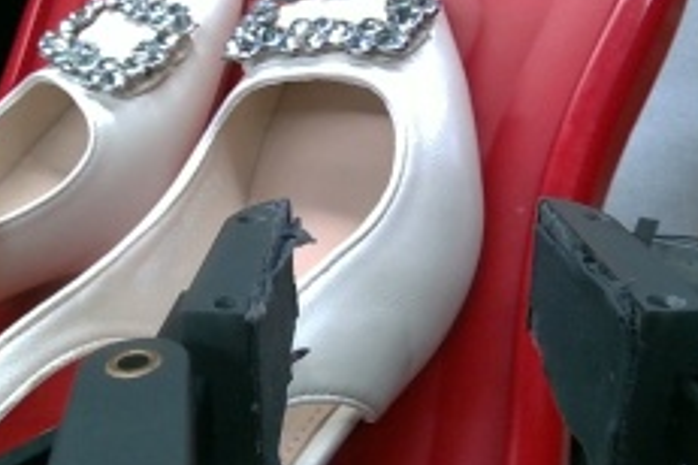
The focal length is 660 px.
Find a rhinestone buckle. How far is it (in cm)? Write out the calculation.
Position in the image: (110, 73)
Opposite edges: (75, 77), (170, 3)
Size in pixels = sqrt((170 - 75)^2 + (77 - 3)^2) = 120 px
Actual size: about 3.9 cm
Depth = focal length * actual size / size in pixels = 660 * 3.9 / 120 = 21.4 cm
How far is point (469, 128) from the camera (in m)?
0.166
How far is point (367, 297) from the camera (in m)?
0.142
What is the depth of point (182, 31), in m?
0.208
